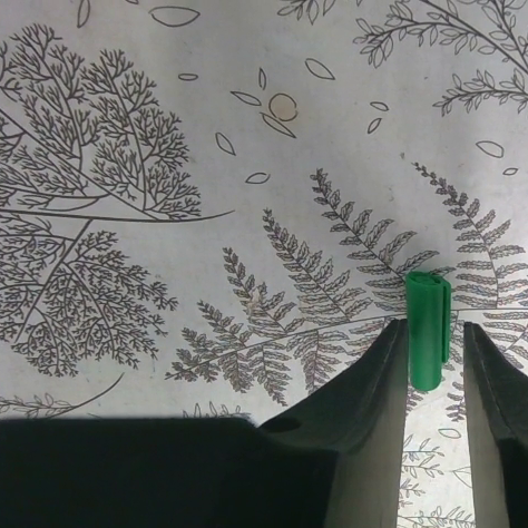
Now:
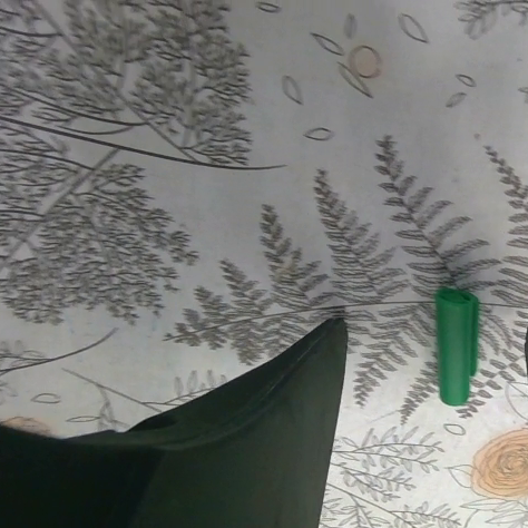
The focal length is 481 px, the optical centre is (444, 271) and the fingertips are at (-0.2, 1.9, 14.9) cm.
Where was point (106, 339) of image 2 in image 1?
[117, 383]
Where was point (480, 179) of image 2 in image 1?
[416, 194]
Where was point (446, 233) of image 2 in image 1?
[395, 249]
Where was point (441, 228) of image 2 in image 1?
[389, 246]
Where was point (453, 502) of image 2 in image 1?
[466, 504]
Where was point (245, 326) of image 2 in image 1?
[232, 358]
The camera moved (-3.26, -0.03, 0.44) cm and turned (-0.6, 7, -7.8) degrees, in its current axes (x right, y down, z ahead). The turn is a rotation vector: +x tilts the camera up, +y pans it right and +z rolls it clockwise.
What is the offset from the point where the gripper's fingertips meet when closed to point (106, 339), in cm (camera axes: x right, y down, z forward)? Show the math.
In image 1: (117, 383)
Lens distortion: small
With the camera's turn undone = (117, 383) rotated by (0.6, -7, 7.8) degrees = (10, 335)
Shift in x = 10 − 106 = -96 px
Pixels from centre = 10 − 444 = -434 px
Depth = (focal length × move right − pixels from centre × move ahead) / shift = (481 × (-3.26) − (-434) × 0.44) / (-96) = (-1568.06 − (-190.96)) / (-96) = -1377.1 / (-96) = 14.3 cm
Right of the camera ≈ -10.2 cm
Down from the camera ≈ 2.1 cm
Offset = (right, down, depth) − fingertips = (-10.2, 2.1, 14.3) − (-0.2, 1.9, 14.9) = (-10.0, 0.2, -0.6) cm
Between the fingers? no
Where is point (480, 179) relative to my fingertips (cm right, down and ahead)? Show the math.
In image 1: (416, 194)
Lens distortion: small
With the camera's turn undone = (416, 194) rotated by (0.6, -7, 7.8) degrees = (368, 181)
Shift in x = 368 − 480 = -112 px
Pixels from centre = 368 − 444 = -76 px
Depth = (focal length × move right − pixels from centre × move ahead) / shift = (481 × (-3.26) − (-76) × 0.44) / (-112) = (-1568.06 − (-33.44)) / (-112) = -1534.62 / (-112) = 13.7 cm
Right of the camera = (x − centre x) × depth / focal length = (480 − 444) × 13.7 / 481 = 1.0 cm
Down from the camera = (y − centre y) × depth / focal length = (179 − 271) × 13.7 / 481 = -2.6 cm
Offset = (right, down, depth) − fingertips = (1.0, -2.6, 13.7) − (-0.2, 1.9, 14.9) = (1.2, -4.5, -1.2) cm
Between the fingers? no
